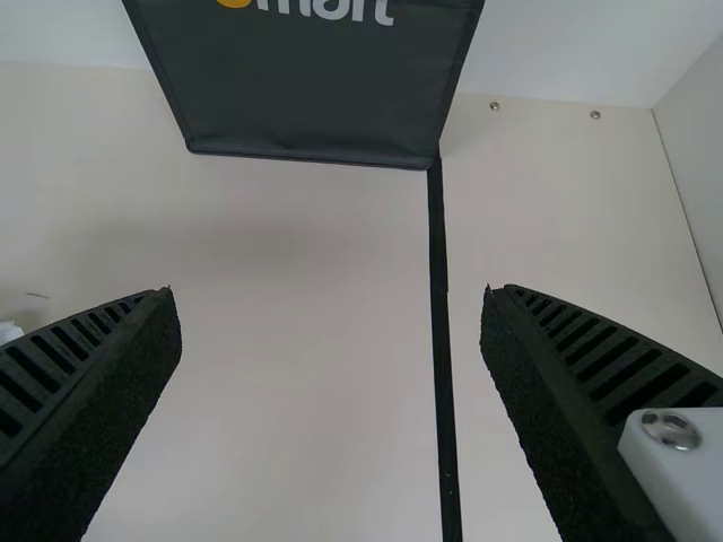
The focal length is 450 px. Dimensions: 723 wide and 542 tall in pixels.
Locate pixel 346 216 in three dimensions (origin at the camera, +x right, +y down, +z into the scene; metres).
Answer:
(-0.018, -0.062, 0.506)

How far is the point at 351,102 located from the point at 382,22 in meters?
0.094

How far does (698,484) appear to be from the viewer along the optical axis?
0.177 ft

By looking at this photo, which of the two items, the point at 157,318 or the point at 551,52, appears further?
the point at 551,52

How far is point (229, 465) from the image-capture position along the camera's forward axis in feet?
1.279

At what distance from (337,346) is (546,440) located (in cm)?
37.1

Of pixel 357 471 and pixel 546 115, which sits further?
pixel 546 115

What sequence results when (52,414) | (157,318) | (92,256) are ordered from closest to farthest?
1. (52,414)
2. (157,318)
3. (92,256)

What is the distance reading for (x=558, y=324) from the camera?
0.095 m

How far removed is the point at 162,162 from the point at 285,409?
0.322 meters

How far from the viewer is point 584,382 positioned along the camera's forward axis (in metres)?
0.079

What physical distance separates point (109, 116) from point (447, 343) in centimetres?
48.6

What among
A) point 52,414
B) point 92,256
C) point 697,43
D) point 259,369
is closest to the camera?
point 52,414

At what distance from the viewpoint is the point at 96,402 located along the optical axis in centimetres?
7.7

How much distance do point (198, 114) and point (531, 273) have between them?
1.325ft

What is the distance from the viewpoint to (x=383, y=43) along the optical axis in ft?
1.283

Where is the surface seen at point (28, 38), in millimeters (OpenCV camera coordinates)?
(-412, -286, 543)

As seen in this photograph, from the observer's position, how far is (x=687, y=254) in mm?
523

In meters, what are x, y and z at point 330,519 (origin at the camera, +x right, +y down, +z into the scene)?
(-0.027, 0.214, 0.378)

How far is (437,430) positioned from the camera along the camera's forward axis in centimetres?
41.6

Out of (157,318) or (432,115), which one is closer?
(157,318)

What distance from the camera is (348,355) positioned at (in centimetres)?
44.0

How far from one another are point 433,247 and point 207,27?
0.306 meters
